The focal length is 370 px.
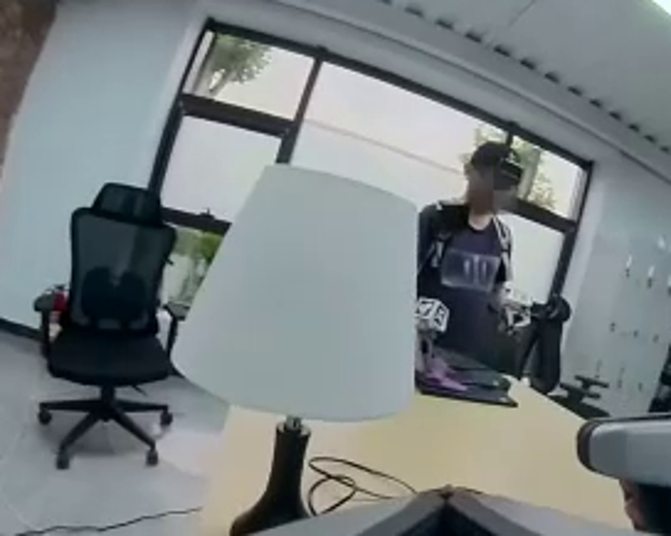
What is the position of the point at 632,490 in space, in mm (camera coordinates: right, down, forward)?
(147, 116, 130)

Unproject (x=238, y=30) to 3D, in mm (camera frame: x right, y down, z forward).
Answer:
(-831, -1837, 2777)

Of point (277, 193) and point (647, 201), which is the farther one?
point (647, 201)

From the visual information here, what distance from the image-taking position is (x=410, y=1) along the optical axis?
7.543 ft

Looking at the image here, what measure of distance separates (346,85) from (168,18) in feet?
4.616

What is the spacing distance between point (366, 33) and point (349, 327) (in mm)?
2905

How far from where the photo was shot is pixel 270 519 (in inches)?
13.35

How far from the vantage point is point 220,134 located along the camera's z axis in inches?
111.42

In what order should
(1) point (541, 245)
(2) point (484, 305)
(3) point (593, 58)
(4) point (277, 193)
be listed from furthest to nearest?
(1) point (541, 245)
(3) point (593, 58)
(2) point (484, 305)
(4) point (277, 193)

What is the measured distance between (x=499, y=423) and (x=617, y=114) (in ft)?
10.188

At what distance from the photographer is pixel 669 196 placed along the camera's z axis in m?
2.779

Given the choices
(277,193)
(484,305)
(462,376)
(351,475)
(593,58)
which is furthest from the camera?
(593,58)

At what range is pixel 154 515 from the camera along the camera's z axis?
48.36 inches

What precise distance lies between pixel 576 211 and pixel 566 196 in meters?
0.173

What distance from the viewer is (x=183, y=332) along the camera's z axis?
0.293 metres

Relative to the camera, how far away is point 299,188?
0.280m

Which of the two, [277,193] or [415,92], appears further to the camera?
[415,92]

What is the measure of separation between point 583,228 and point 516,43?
1.745m

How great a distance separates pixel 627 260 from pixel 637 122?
1.279 m

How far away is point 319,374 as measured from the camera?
24.9cm

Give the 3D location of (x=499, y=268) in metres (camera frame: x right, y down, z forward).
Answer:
(0.615, -0.008, 1.317)

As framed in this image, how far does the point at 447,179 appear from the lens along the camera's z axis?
115.56 inches

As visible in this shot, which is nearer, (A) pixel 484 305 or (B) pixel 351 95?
(A) pixel 484 305
